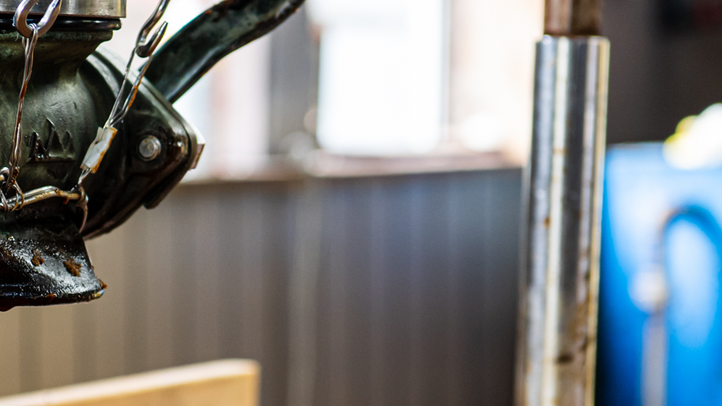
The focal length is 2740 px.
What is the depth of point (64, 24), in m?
1.738
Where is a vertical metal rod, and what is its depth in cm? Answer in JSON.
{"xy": [564, 221], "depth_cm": 220.2}
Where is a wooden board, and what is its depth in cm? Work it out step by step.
Pixel: (160, 400)
Endpoints: (1, 404), (257, 397)
Size in the image = sqrt((257 - 1)^2 + (404 - 397)^2) = 256 px
Real size: about 23.7 cm
Distance = focal length * real size / size in the image = 2740 * 23.7 / 256 = 253.7 cm
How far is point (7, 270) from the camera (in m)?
1.726
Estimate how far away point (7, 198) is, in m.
1.705
